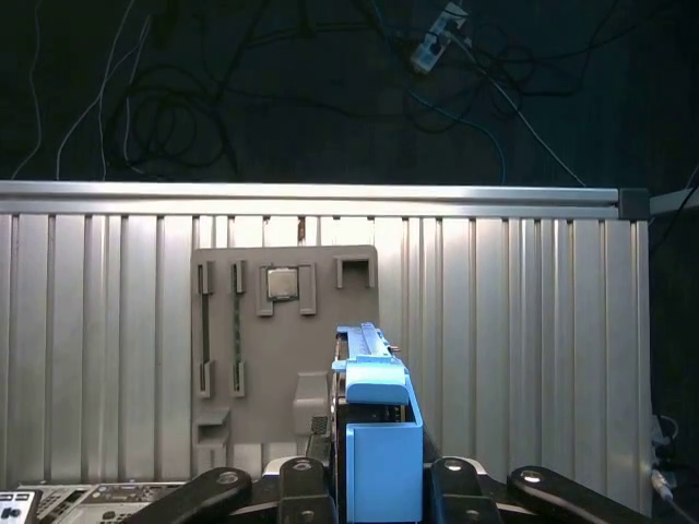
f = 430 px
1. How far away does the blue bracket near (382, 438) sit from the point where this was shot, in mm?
It's about 110 mm away.
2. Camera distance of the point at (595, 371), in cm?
Around 51.3 cm.
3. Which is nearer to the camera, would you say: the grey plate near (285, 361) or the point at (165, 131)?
The nearer one is the grey plate near (285, 361).
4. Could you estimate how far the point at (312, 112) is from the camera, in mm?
Roughly 1335 mm.
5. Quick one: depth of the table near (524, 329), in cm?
The camera is 50.9 cm from the table near (524, 329).
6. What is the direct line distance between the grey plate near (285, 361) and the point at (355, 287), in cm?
Approximately 11.4 cm.
